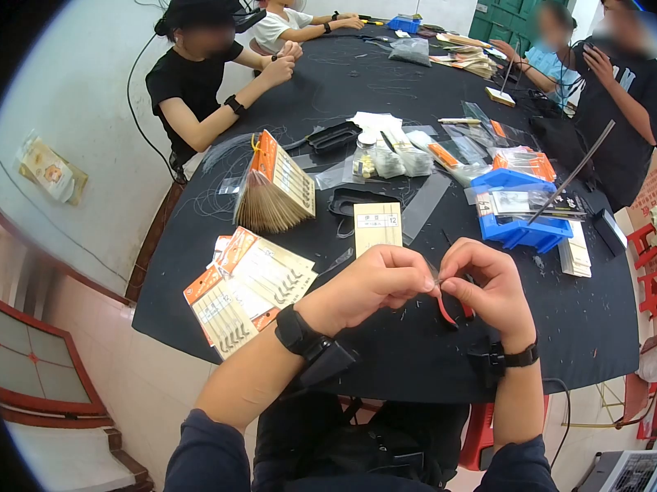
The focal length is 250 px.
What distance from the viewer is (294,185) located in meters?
0.35

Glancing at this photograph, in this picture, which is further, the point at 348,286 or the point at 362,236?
the point at 362,236

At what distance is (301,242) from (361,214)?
100mm

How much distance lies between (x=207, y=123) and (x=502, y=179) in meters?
0.64

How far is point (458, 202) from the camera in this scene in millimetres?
407

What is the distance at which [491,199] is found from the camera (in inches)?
14.13

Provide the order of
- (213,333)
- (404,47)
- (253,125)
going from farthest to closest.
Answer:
(404,47) > (253,125) > (213,333)

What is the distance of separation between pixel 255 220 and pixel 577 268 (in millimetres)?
586

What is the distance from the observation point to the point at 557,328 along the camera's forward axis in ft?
0.94

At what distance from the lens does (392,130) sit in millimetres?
490

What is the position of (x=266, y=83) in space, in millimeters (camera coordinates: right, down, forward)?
(-155, -382, 493)

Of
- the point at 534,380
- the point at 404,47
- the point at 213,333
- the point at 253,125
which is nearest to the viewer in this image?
the point at 534,380

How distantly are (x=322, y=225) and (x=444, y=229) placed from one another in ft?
0.65

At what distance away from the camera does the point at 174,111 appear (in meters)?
0.48

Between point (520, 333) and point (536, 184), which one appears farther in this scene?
point (536, 184)

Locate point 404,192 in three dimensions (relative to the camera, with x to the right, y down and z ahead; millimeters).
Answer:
(131, -95, 421)

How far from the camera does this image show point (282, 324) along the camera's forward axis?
248 mm

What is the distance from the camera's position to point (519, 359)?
0.20 metres

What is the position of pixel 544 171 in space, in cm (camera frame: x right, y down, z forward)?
(52.4, -20.0, 43.3)

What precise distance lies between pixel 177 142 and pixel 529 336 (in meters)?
0.99

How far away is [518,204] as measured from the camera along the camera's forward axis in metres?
0.34

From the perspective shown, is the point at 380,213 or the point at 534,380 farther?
the point at 380,213

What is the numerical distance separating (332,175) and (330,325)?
285 millimetres
